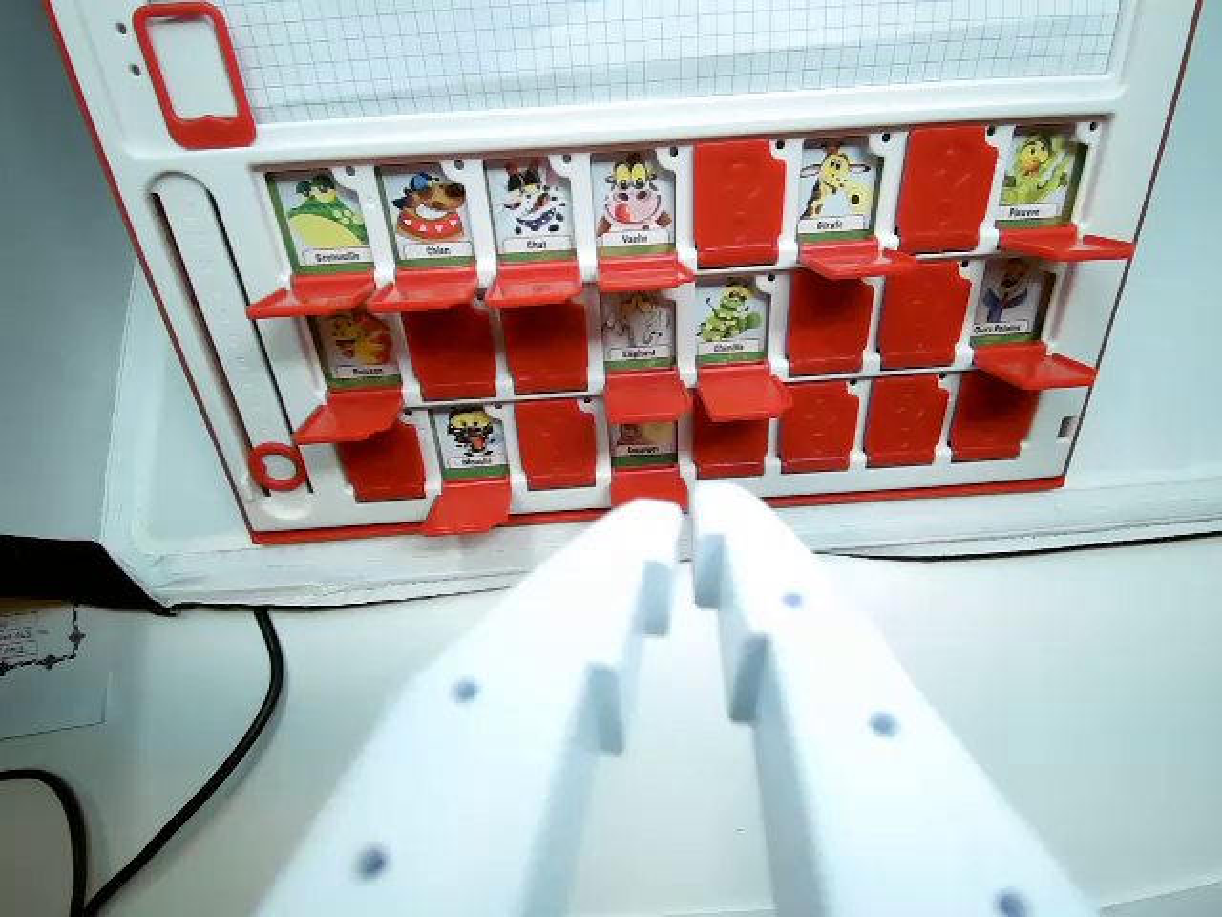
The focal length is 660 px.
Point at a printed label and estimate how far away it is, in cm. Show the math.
Location: (319, 218)
Opposite edges: (281, 230), (359, 211)
Span in the image = √((359 − 281)² + (230 − 211)²) = 80 px
True span ≈ 2.5 cm
Distance from the camera = focal length × true span / span in the image = 660 × 2.5 / 80 = 20.6 cm
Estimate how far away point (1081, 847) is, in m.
0.235
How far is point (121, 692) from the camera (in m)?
0.257
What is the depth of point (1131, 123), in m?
0.195
